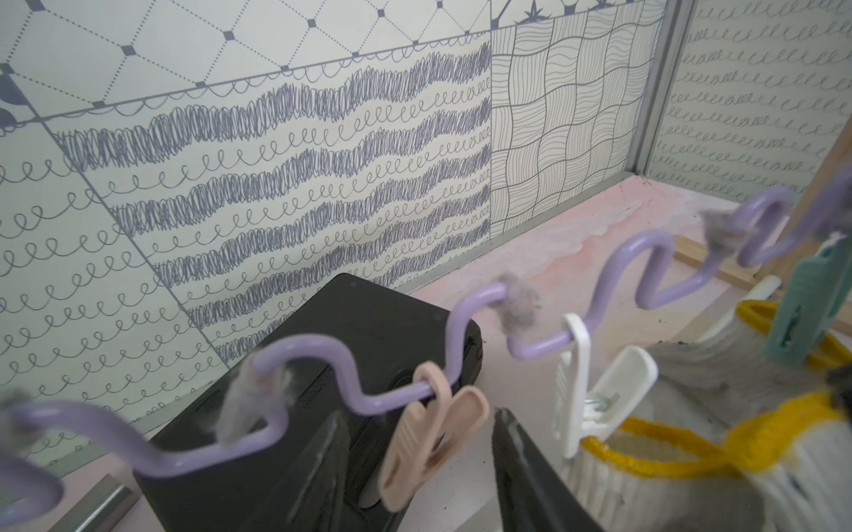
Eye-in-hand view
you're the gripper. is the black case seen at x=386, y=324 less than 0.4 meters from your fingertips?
Yes
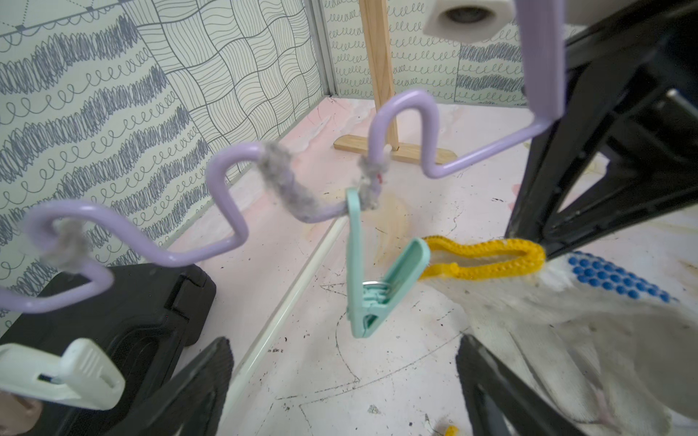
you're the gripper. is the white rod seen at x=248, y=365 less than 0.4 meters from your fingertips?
Yes
